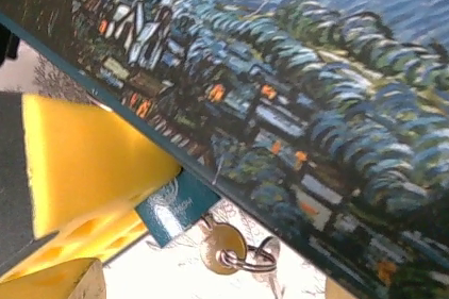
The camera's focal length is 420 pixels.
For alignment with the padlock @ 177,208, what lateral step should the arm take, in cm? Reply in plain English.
For the padlock @ 177,208: 1.0 centimeters left.

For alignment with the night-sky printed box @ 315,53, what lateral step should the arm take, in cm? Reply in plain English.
For the night-sky printed box @ 315,53: 1.5 centimeters right.

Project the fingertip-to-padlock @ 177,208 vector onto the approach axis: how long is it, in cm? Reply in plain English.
Still 2.0 centimeters.

